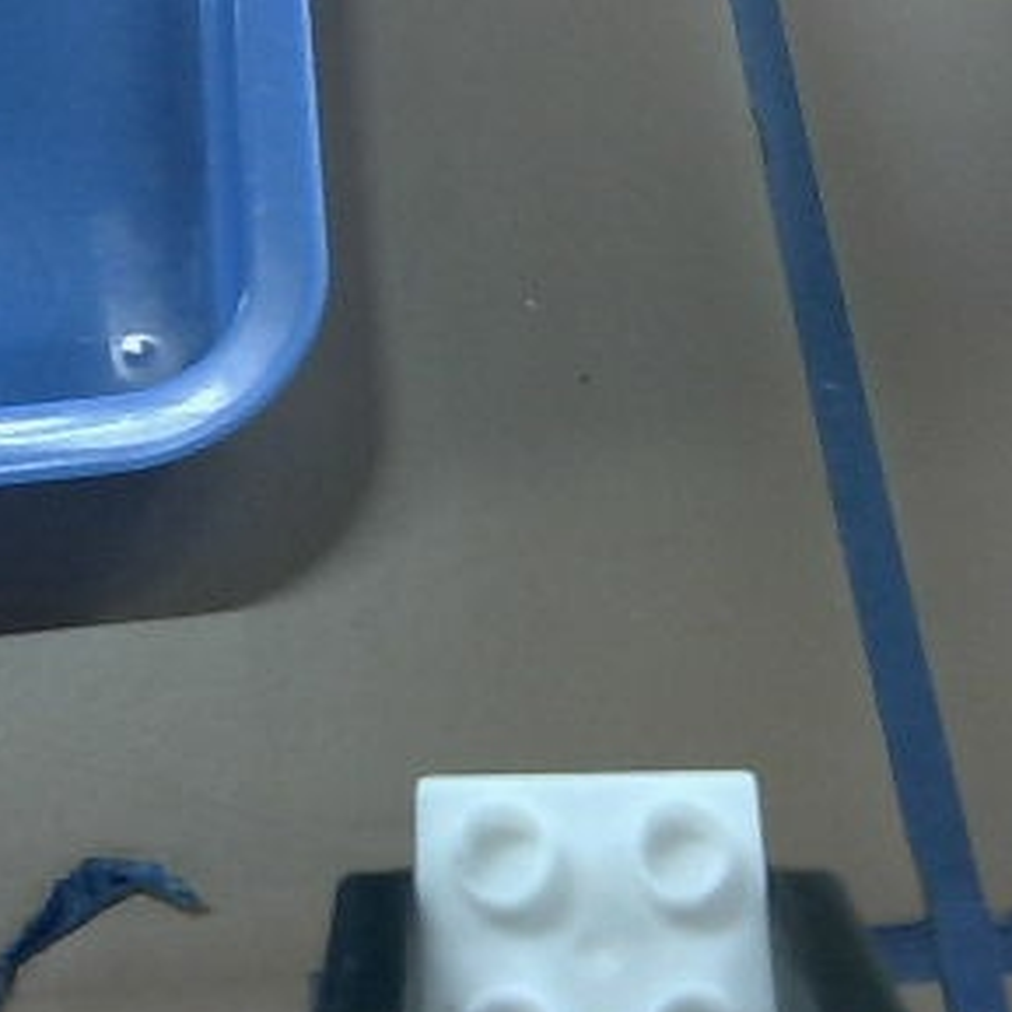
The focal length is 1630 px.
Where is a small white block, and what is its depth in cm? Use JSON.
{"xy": [590, 905], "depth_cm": 14.6}
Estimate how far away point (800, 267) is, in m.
0.312
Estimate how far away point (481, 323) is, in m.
0.309
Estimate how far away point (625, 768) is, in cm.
27.1
